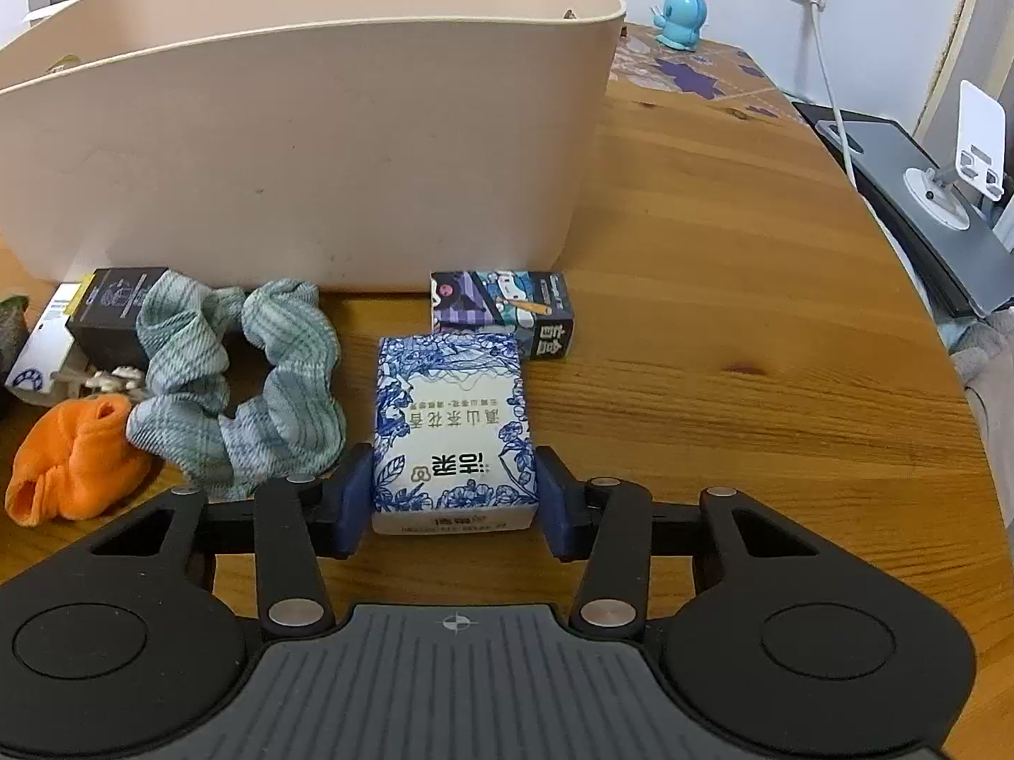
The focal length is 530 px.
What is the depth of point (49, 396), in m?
0.162
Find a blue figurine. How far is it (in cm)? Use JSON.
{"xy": [680, 18], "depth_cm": 40.7}
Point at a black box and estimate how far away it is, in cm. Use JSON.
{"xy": [112, 308], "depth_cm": 16.5}
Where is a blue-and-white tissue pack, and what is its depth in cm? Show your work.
Location: (452, 428)
Opposite edges: (374, 435), (530, 427)
Apparent size = √((530 - 374)² + (435 - 427)²) = 156 px
Physical size ≈ 4.1 cm
Distance = focal length · physical size / apparent size = 530 · 4.1 / 156 = 13.9 cm
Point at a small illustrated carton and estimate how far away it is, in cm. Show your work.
Location: (502, 315)
Opposite edges: (432, 315), (573, 315)
Apparent size = 573 - 432 = 141 px
Physical size ≈ 4.8 cm
Distance = focal length · physical size / apparent size = 530 · 4.8 / 141 = 18.0 cm
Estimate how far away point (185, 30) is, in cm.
26.8
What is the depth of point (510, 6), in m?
0.262
